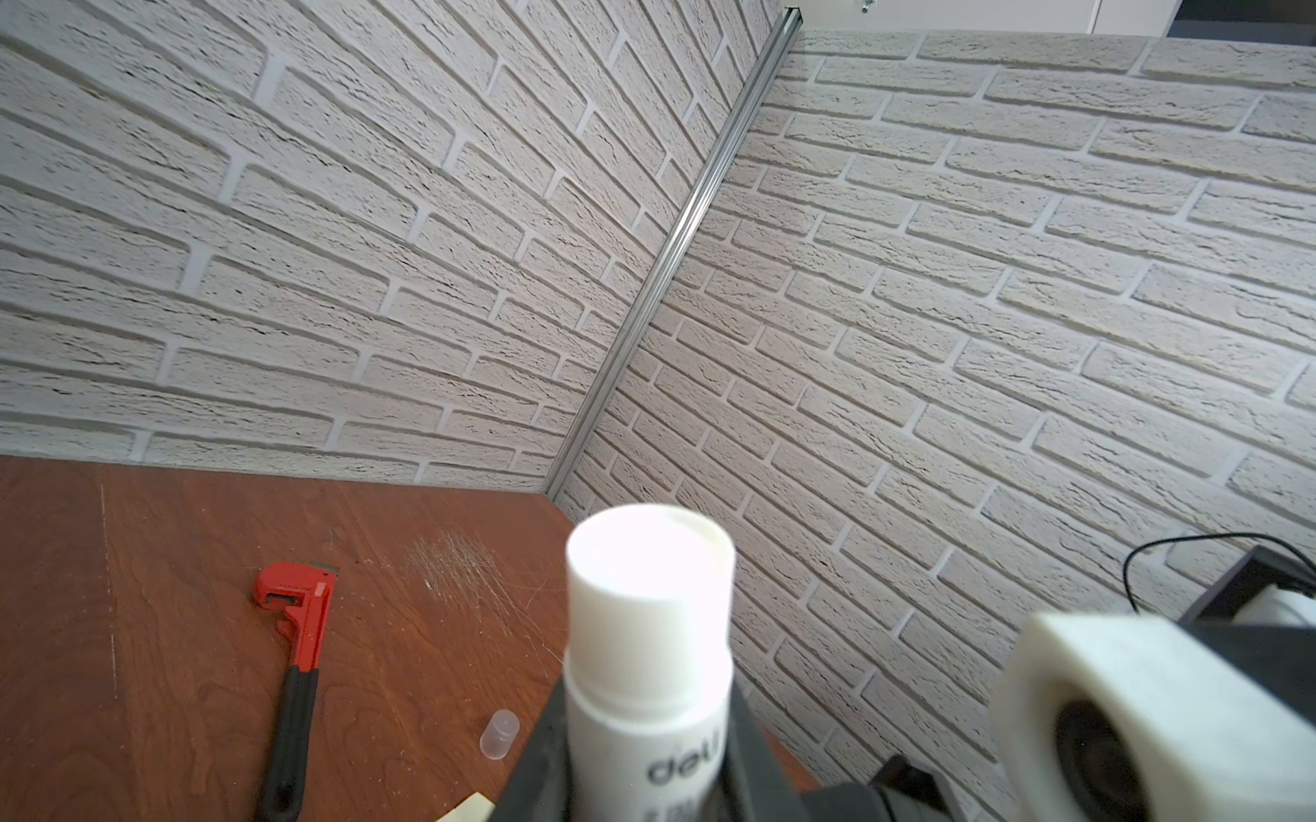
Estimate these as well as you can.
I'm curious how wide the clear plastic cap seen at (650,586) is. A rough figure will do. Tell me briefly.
2 centimeters, roughly.
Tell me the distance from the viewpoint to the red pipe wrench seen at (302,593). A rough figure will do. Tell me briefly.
40 centimeters.
